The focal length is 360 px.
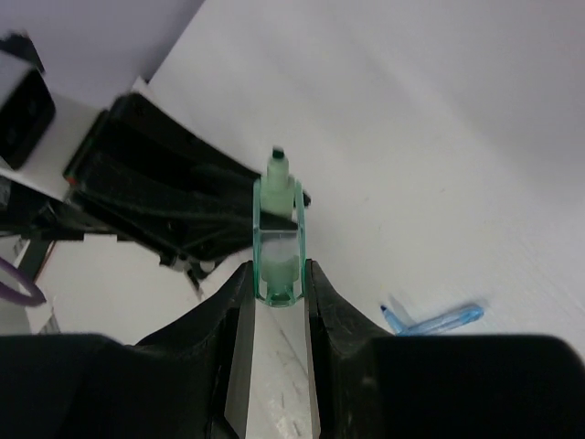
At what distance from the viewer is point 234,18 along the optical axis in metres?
0.516

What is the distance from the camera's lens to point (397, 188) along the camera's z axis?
0.384m

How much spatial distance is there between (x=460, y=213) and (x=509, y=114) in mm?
100

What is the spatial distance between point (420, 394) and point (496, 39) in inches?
15.83

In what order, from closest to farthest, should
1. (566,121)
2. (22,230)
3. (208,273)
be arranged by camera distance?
(22,230), (566,121), (208,273)

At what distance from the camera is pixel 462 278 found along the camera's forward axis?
1.138 feet

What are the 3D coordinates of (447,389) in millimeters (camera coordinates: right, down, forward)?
(13, 14, 30)

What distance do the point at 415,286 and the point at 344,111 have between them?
21.2 cm

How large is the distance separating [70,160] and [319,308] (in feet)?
0.587

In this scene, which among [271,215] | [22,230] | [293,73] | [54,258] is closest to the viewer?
[271,215]

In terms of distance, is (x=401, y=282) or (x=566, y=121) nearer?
(x=566, y=121)

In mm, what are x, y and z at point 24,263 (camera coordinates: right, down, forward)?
(-591, 91, 781)

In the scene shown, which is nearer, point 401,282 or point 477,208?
point 477,208

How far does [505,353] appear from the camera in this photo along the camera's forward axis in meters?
0.033

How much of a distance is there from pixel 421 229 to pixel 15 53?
34.0cm

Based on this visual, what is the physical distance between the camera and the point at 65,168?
0.650 ft

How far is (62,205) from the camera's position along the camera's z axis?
0.243 meters

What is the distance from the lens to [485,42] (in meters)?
0.342

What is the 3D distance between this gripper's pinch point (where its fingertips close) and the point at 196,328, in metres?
0.075

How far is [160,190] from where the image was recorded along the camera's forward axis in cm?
20.1

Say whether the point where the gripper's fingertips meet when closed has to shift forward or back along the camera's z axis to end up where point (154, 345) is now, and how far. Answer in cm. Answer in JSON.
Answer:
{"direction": "back", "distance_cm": 11.6}

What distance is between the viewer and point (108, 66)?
60.6 cm

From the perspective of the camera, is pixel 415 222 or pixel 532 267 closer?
pixel 532 267

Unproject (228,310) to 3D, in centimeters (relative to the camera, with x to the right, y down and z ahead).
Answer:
(-1.7, 2.3, 9.2)

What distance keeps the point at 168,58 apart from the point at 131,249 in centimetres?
32.8

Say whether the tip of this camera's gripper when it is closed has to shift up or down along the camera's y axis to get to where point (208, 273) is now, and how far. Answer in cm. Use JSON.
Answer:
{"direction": "down", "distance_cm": 5.6}

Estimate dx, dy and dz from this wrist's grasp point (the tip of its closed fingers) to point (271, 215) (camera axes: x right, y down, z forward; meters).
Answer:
(-0.006, -0.023, 0.035)
